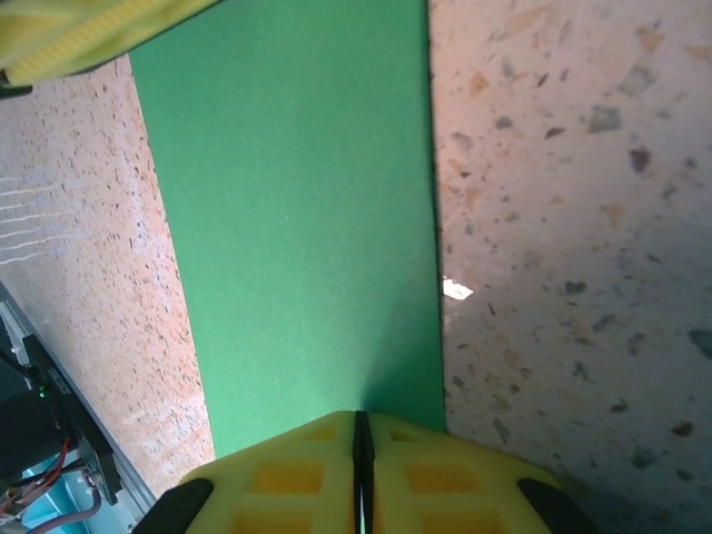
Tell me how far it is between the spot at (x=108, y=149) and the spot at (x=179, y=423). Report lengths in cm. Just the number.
11.5

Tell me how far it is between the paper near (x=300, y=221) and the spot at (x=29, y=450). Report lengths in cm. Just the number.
40.4

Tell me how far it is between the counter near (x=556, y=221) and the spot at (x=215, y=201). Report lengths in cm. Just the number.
8.1

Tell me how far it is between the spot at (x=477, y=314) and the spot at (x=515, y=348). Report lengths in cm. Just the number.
0.7

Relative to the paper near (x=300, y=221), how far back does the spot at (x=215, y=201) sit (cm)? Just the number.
2.1

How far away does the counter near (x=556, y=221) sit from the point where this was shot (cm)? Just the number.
5.3

